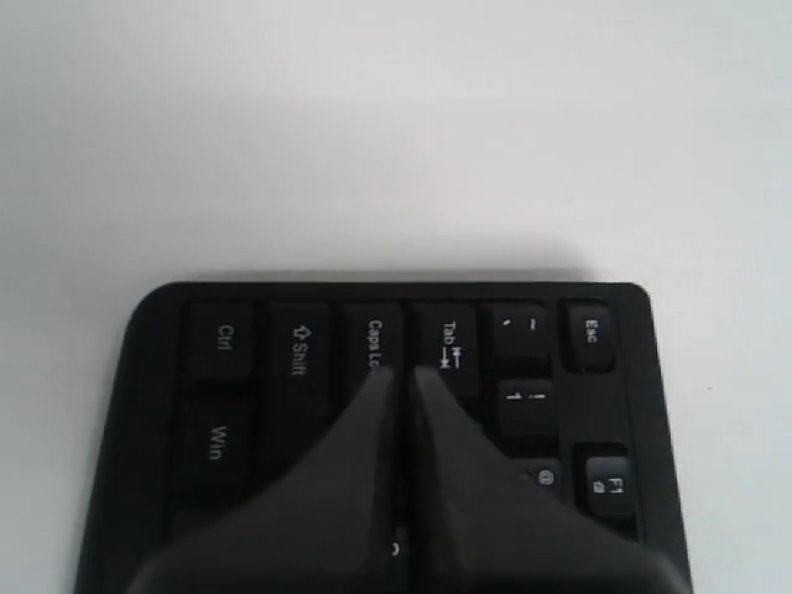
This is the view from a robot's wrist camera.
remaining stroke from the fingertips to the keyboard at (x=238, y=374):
3 centimeters
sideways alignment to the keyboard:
left: 4 centimeters
